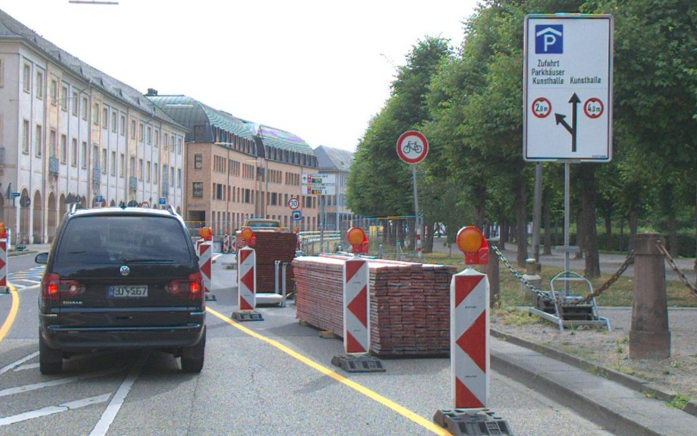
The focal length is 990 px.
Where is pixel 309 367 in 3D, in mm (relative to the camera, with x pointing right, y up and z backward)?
(-437, -1600, -11134)

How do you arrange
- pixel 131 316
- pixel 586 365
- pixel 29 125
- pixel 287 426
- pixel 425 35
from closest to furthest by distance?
pixel 287 426 < pixel 131 316 < pixel 586 365 < pixel 425 35 < pixel 29 125

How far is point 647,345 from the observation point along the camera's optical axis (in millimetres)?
9950

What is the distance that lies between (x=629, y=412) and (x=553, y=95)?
730 cm

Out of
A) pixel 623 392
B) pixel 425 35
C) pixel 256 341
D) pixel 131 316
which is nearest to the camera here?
pixel 623 392

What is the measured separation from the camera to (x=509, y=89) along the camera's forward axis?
27752mm

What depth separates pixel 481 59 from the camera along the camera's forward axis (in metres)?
34.5

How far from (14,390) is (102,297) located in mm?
1177

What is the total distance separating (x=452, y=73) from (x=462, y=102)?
1.33m

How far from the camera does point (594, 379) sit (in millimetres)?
9296

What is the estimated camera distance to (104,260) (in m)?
9.64

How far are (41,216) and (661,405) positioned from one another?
68.1 metres

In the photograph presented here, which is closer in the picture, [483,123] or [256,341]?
[256,341]

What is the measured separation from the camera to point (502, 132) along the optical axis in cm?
2793

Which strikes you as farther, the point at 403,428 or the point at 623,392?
the point at 623,392

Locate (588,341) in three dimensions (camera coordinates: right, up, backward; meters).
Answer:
(2.77, -1.36, -11.53)

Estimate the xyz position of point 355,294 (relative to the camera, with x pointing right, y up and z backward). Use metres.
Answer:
(0.08, -0.84, -11.31)

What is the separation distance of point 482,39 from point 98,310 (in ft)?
87.1

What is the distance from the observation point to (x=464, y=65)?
34.8 meters

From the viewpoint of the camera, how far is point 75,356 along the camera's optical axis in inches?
396

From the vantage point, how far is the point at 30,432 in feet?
24.4

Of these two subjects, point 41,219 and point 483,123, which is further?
point 41,219

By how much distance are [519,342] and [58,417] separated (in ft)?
20.9
